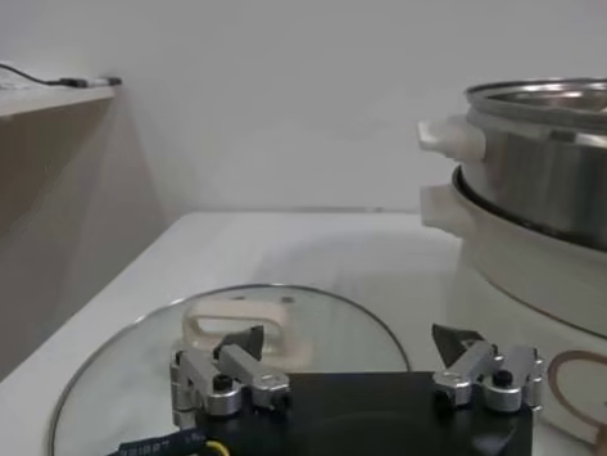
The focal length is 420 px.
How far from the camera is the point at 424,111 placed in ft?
2.067

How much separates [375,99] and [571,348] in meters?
0.469

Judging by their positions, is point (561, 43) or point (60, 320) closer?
point (561, 43)

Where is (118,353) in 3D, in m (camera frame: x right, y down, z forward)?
(-0.171, 0.117, 0.398)

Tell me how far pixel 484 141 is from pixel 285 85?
1.385 feet

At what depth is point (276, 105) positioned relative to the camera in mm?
660

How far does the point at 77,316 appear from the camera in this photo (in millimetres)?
463

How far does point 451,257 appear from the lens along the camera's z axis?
537mm

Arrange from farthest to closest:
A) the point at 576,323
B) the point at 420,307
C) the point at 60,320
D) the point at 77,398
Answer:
1. the point at 60,320
2. the point at 420,307
3. the point at 77,398
4. the point at 576,323

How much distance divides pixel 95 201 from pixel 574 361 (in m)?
0.756

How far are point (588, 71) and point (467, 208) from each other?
1.434 ft

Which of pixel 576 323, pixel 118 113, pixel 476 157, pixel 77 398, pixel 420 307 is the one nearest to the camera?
pixel 576 323

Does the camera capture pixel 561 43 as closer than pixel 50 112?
Yes

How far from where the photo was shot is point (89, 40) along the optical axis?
664mm

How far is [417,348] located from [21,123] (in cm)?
72.9

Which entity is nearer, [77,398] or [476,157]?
[476,157]

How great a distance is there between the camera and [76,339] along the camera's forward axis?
424mm

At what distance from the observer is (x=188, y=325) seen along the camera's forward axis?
1.112ft

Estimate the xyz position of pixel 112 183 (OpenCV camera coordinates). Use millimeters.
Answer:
(-331, -78, 749)

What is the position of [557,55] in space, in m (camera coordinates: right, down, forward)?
(0.358, -0.242, 0.572)

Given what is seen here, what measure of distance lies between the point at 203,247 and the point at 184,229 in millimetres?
82

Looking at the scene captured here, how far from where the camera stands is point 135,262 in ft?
1.874

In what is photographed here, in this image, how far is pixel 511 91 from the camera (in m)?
0.396
